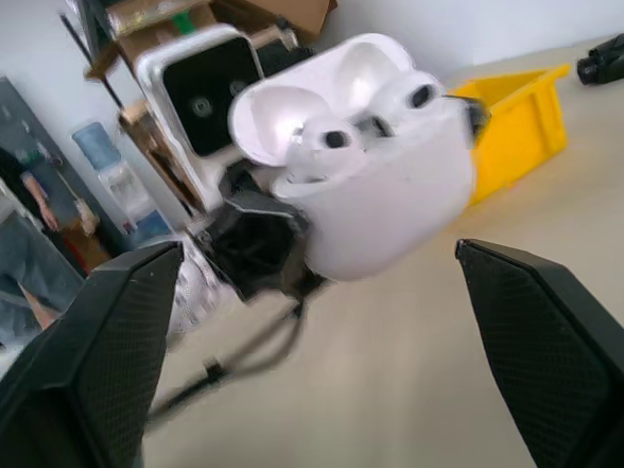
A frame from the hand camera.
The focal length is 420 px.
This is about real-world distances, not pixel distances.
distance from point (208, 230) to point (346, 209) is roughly 2.3 inches
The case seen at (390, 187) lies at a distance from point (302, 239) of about 1.0 inches.
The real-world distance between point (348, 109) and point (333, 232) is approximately 1.4 inches.
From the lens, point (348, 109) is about 4.4 inches away.
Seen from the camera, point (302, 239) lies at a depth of 4.3 inches.
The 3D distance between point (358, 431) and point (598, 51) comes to 20.8 inches.
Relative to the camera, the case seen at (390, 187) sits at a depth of 3.9 inches.
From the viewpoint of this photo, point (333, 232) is 4.1 inches away.
